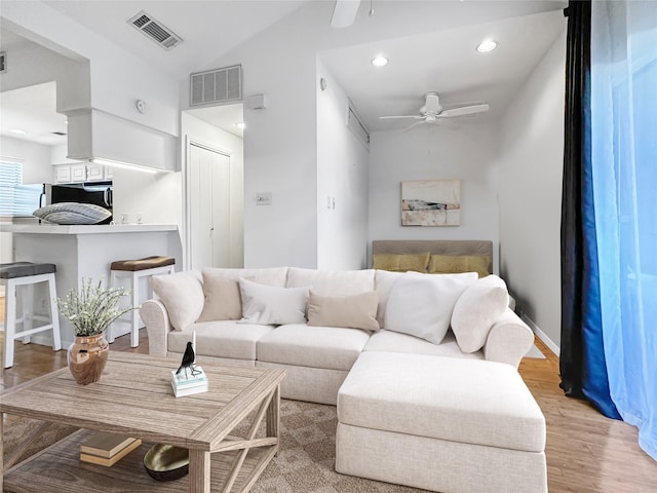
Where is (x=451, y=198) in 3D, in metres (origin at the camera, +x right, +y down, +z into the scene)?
(1.92, -0.75, 5.72)

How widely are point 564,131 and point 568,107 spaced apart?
1.03ft

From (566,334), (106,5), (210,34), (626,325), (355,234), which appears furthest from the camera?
(355,234)

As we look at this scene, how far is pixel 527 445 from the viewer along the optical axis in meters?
1.31

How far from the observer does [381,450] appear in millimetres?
1473

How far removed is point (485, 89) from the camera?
4352 millimetres

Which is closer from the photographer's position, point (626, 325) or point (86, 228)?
point (626, 325)

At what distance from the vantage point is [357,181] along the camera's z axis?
17.3 ft

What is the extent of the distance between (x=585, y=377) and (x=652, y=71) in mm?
1695

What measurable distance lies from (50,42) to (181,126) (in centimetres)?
137

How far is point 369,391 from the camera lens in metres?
1.50

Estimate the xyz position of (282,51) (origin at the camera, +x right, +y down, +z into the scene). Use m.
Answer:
(-0.45, -1.93, 3.62)

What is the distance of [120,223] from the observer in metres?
4.31

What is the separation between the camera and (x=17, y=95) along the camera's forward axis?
12.9 ft

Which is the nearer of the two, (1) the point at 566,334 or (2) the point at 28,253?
(1) the point at 566,334

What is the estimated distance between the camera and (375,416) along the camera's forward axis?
1459 millimetres

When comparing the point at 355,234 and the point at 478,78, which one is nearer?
the point at 478,78

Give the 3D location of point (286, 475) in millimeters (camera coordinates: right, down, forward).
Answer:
(-174, 956, 1531)

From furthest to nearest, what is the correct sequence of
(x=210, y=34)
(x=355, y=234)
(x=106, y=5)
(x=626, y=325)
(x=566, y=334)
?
(x=355, y=234), (x=210, y=34), (x=106, y=5), (x=566, y=334), (x=626, y=325)

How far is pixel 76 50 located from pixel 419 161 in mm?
4555

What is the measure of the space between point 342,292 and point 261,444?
121 cm

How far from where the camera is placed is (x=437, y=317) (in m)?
2.14

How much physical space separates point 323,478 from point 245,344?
3.09 feet
